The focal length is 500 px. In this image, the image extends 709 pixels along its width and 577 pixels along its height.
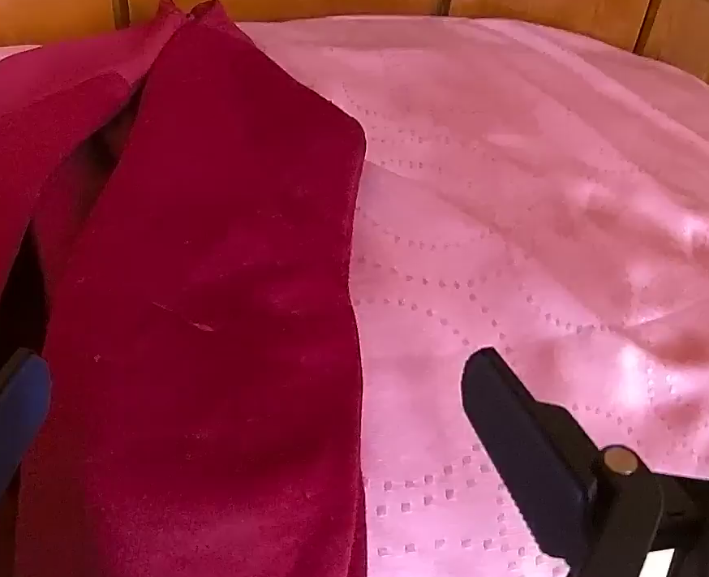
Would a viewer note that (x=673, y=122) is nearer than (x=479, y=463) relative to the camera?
No

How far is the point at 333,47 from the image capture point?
1.300 ft

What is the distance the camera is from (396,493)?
0.616 feet

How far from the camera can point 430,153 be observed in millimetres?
319

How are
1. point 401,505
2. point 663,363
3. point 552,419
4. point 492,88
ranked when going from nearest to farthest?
point 552,419, point 401,505, point 663,363, point 492,88

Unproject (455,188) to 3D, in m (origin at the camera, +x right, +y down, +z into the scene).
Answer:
(0.064, -0.059, 0.301)

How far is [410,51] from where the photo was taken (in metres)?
0.41

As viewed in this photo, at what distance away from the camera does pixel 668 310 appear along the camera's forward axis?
0.26m

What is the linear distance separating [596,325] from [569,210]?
0.294 feet

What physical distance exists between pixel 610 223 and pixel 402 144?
15.3cm

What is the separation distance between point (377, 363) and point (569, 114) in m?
0.30

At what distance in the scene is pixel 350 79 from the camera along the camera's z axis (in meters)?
0.36

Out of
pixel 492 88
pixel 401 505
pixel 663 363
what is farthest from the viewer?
pixel 492 88

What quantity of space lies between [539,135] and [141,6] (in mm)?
360

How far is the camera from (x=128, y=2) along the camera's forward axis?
35.7cm

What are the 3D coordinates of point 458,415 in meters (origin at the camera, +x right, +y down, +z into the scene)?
(0.047, 0.056, 0.211)

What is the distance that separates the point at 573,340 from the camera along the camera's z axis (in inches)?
9.51

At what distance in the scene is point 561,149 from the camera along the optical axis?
0.35 metres

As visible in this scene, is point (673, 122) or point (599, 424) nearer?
point (599, 424)

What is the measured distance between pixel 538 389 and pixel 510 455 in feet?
0.46

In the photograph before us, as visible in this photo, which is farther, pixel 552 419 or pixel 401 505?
pixel 401 505

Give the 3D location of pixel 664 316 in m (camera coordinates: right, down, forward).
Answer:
(0.188, 0.024, 0.258)

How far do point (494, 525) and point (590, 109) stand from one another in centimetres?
36.5
